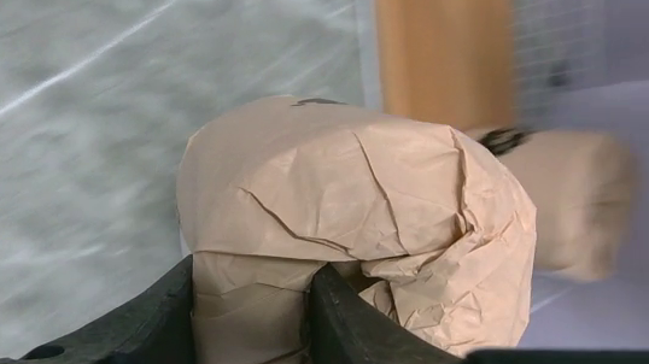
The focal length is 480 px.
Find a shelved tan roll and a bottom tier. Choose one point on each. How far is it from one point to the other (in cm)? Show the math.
Shelved tan roll: at (579, 207), depth ≈ 30.5 cm
Bottom tier: at (438, 31), depth ≈ 39.1 cm
Gap in the image plane ≈ 15.8 cm
Depth gap = 39.1 - 30.5 = 8.6 cm
Distance = √(gap in the image plane² + depth gap²) = √(15.8² + 8.6²) = 18.0 cm
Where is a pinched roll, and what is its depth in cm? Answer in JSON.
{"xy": [360, 224], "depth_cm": 12.7}
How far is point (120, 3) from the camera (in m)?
0.25
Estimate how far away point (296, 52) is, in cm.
32.3
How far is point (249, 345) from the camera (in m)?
0.13
